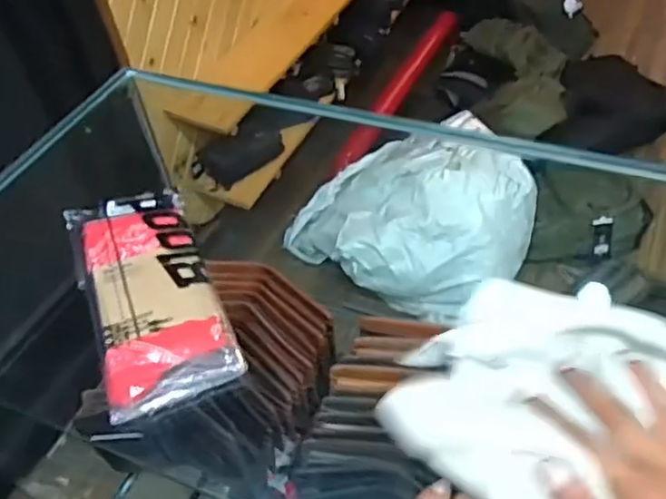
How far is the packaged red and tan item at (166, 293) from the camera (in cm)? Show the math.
Edges: (127, 196), (178, 403)
Actual span ≈ 16.4 cm
Span in the image = √((178 - 127)² + (403 - 196)²) = 213 px
Focal length ≈ 630 px
Depth = focal length · actual span / span in the image = 630 · 16.4 / 213 = 48.5 cm
